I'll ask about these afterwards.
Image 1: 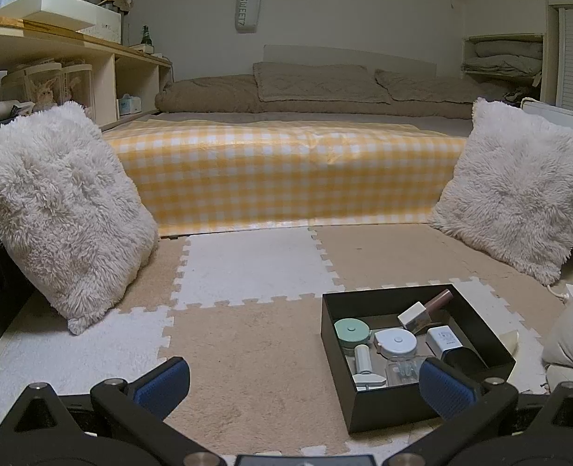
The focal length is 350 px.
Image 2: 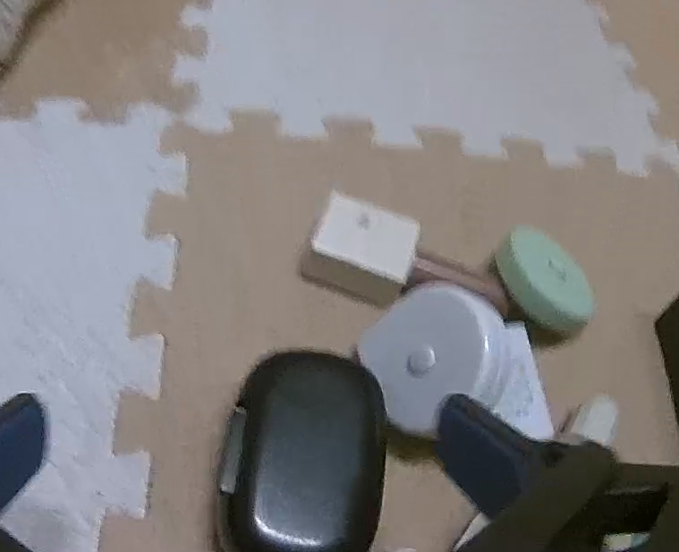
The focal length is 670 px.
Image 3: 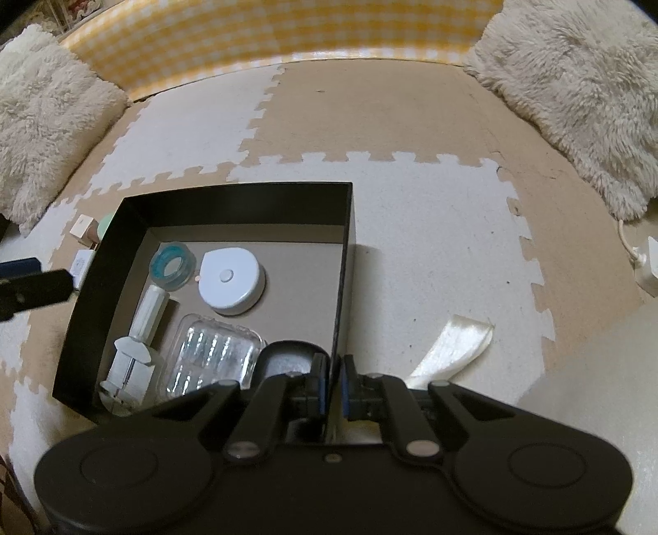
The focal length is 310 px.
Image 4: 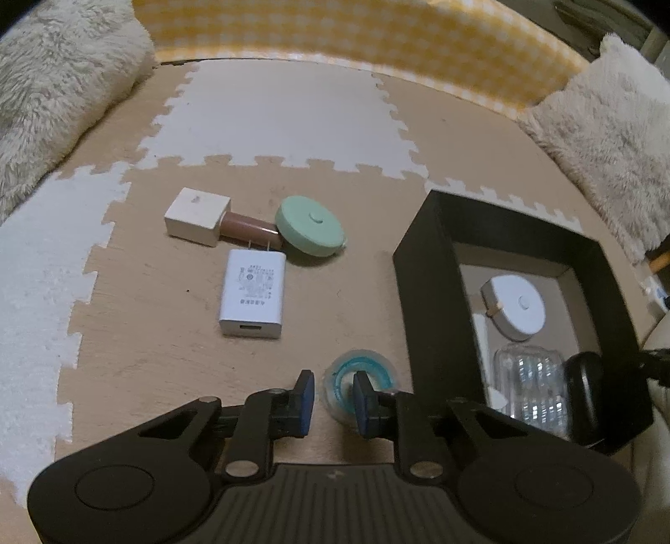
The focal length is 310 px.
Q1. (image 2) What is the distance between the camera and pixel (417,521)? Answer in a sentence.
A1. The distance from the camera to pixel (417,521) comes out to 227 millimetres.

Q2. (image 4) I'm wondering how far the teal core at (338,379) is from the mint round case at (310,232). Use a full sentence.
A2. The mint round case at (310,232) and the teal core at (338,379) are 93 millimetres apart.

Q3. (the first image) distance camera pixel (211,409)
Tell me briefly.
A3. Pixel (211,409) sits 357 millimetres from the camera.

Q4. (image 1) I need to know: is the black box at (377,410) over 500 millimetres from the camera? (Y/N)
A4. N

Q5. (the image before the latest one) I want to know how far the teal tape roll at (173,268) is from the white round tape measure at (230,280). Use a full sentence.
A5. The straight-line distance between the teal tape roll at (173,268) and the white round tape measure at (230,280) is 77 millimetres.

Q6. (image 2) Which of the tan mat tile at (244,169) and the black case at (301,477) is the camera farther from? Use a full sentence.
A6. Measured from the camera, the farther of the tan mat tile at (244,169) and the black case at (301,477) is the tan mat tile.

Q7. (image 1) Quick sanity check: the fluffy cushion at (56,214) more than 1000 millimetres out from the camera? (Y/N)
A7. N

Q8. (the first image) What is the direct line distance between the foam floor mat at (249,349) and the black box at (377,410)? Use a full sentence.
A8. The Euclidean distance from the foam floor mat at (249,349) to the black box at (377,410) measures 205 millimetres.

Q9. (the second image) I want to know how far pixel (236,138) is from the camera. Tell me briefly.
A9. Along the camera's viewing axis, pixel (236,138) is 310 millimetres out.

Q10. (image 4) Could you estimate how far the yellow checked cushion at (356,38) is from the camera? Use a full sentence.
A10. The depth of the yellow checked cushion at (356,38) is 357 millimetres.

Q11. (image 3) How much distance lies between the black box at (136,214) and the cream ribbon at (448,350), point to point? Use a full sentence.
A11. The real-world distance between the black box at (136,214) and the cream ribbon at (448,350) is approximately 279 millimetres.

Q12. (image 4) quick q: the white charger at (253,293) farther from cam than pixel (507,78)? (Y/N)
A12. N

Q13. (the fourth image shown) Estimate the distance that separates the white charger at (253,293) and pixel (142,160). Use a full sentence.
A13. Going straight from the white charger at (253,293) to pixel (142,160) covers 197 millimetres.

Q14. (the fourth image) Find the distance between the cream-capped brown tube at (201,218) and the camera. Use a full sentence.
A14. The camera depth at the cream-capped brown tube at (201,218) is 189 millimetres.

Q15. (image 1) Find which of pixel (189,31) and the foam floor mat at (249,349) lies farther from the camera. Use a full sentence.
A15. Comparing the foam floor mat at (249,349) and pixel (189,31), the more distant object is pixel (189,31).

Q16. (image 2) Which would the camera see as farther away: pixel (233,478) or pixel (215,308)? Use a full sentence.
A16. Of pixel (233,478) and pixel (215,308), the one farther from the camera is pixel (215,308).

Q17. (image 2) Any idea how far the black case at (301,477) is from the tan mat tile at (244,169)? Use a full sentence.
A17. The segment joining the black case at (301,477) and the tan mat tile at (244,169) has a length of 155 millimetres.

